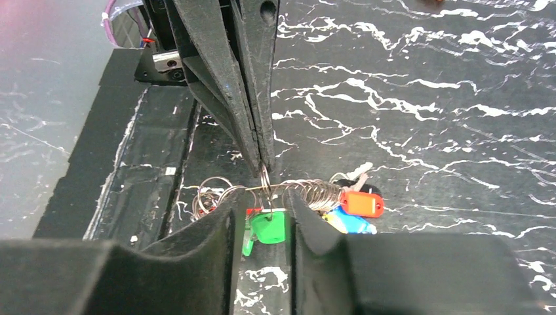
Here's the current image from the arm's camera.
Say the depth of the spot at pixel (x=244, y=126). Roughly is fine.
Maybe 14 cm.

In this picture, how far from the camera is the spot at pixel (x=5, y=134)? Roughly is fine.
Maybe 32 cm.

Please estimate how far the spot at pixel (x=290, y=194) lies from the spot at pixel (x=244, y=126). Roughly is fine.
4 cm or so.

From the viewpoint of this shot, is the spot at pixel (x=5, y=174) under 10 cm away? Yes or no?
no

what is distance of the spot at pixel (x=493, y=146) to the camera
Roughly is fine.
Around 31 cm.

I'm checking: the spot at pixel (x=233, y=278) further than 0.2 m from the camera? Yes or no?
no

